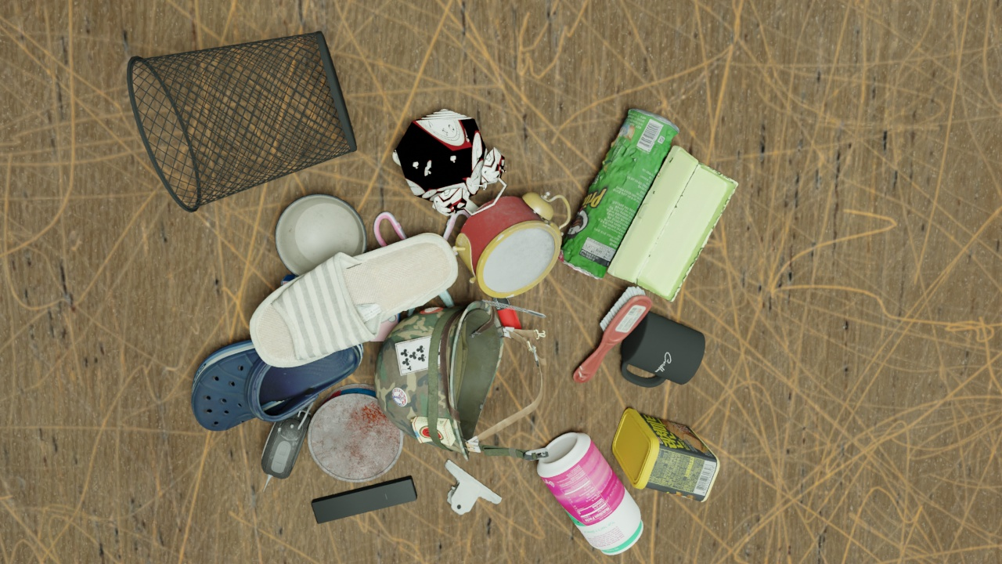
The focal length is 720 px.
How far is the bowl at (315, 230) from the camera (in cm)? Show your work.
Opposite edges: (276, 250), (362, 220)
Real size ≈ 11.9 cm
Size in pixels = √((362 − 276)² + (250 − 220)²) = 91 px
Distance = focal length × real size / size in pixels = 720 × 11.9 / 91 = 94.2 cm
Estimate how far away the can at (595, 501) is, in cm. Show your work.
Opposite edges: (553, 439), (629, 548)
Real size ≈ 18.8 cm
Size in pixels = √((629 − 553)² + (548 − 439)²) = 133 px
Distance = focal length × real size / size in pixels = 720 × 18.8 / 133 = 101.8 cm
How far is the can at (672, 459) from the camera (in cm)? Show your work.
Opposite edges: (613, 440), (717, 474)
Real size ≈ 15.1 cm
Size in pixels = √((717 − 613)² + (474 − 440)²) = 109 px
Distance = focal length × real size / size in pixels = 720 × 15.1 / 109 = 99.7 cm
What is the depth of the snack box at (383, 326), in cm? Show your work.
Opposite edges: (280, 283), (394, 326)
Real size ≈ 16.5 cm
Size in pixels = √((394 − 280)² + (326 − 283)²) = 122 px
Distance = focal length × real size / size in pixels = 720 × 16.5 / 122 = 97.4 cm
